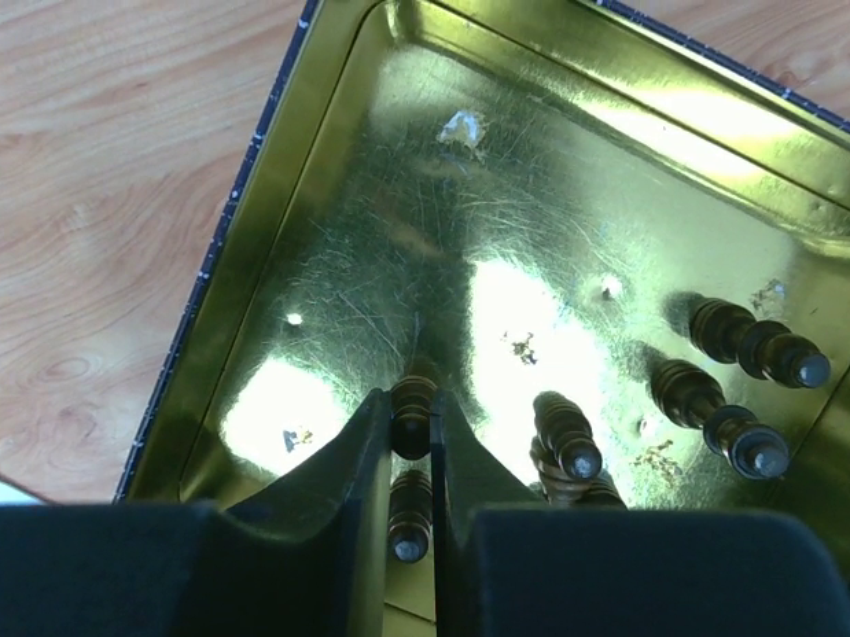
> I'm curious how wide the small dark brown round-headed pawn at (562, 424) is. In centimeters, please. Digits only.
1.4
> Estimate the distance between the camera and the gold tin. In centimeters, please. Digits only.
16.5
